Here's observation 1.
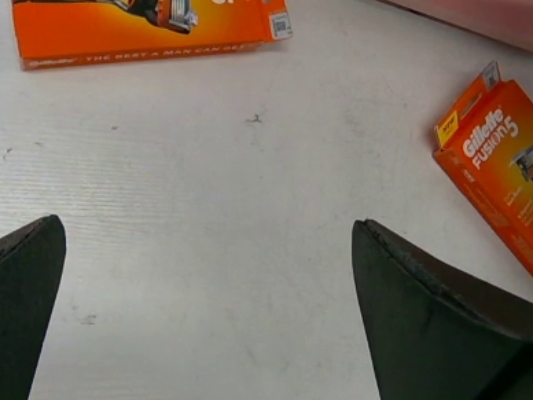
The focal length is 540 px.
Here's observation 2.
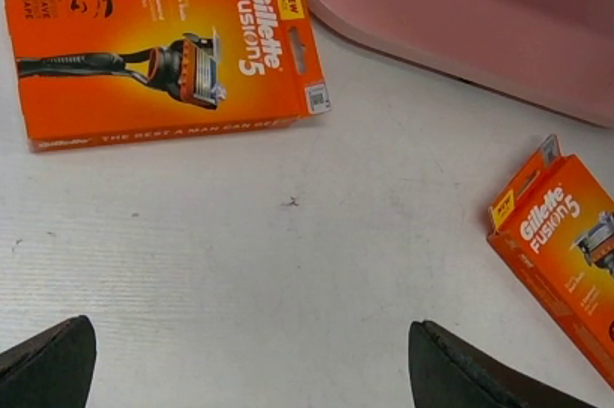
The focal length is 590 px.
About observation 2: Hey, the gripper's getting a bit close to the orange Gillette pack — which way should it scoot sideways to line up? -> right
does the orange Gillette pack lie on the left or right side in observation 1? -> right
